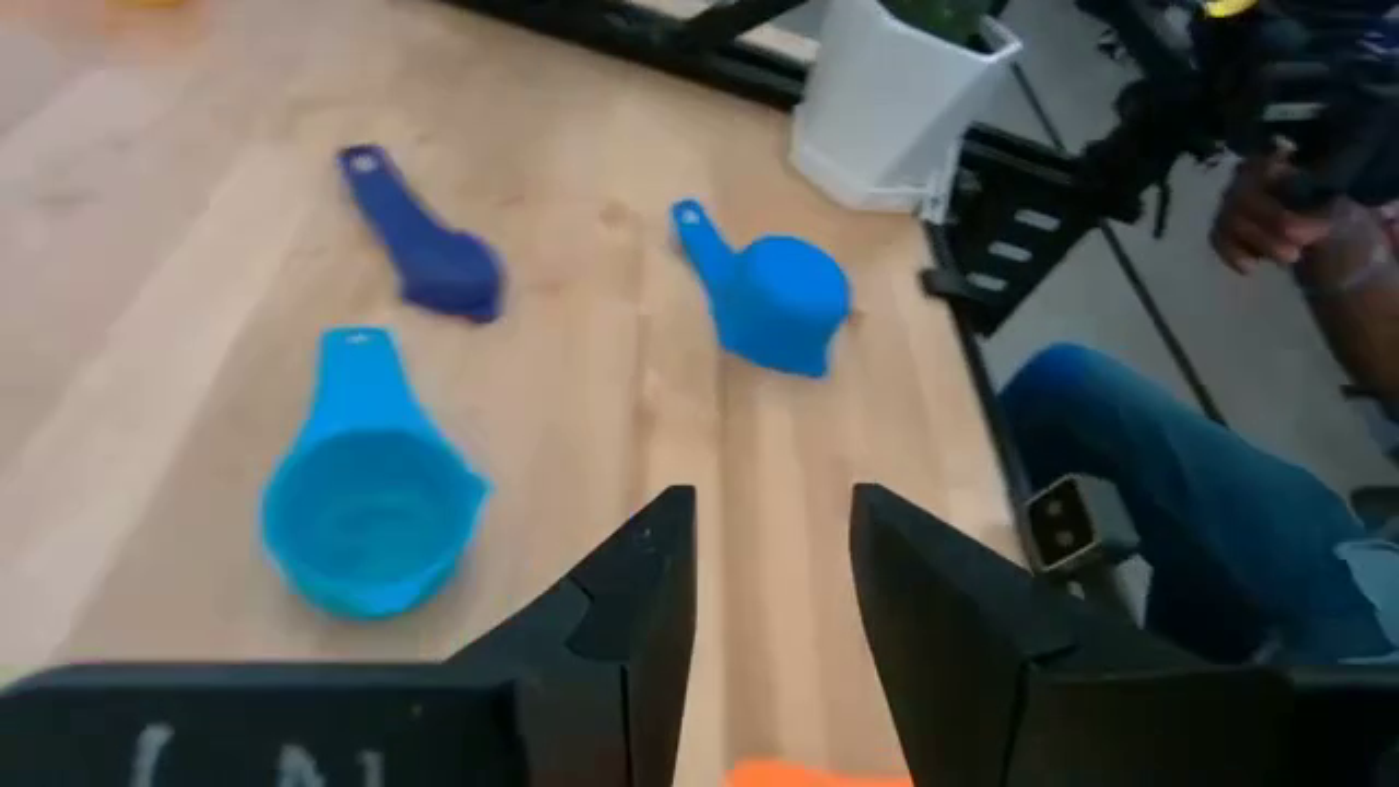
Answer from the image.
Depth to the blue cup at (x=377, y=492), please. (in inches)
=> 11.4
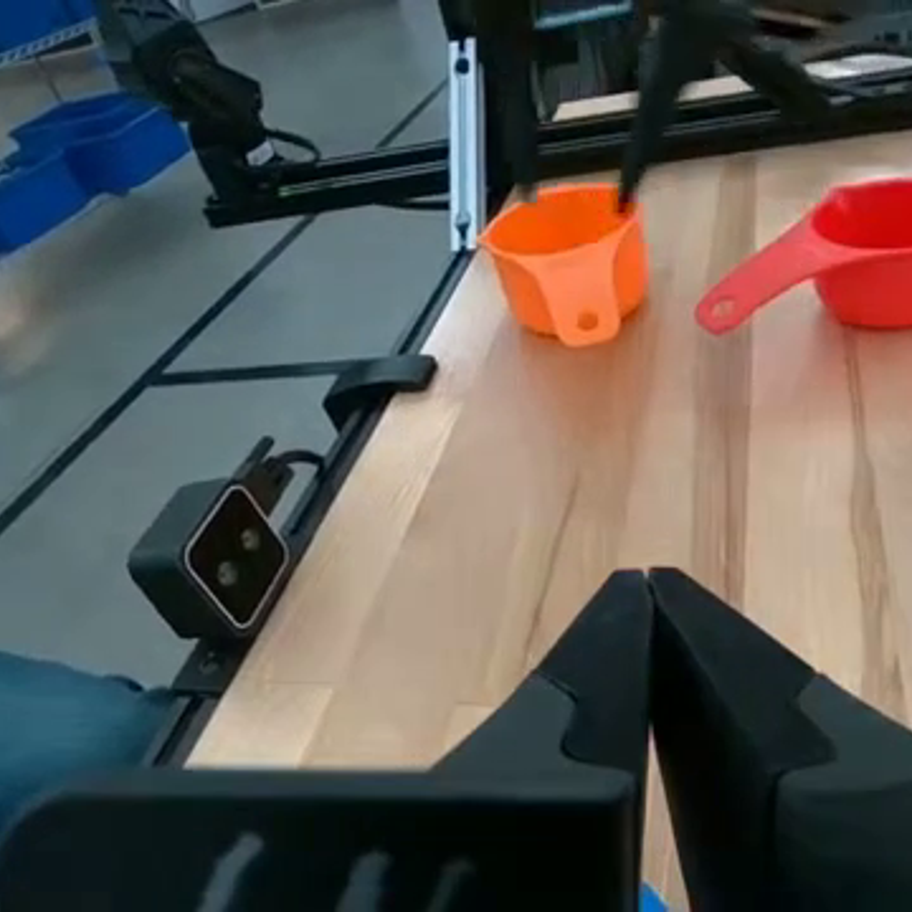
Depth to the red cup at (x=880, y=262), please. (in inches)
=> 13.7
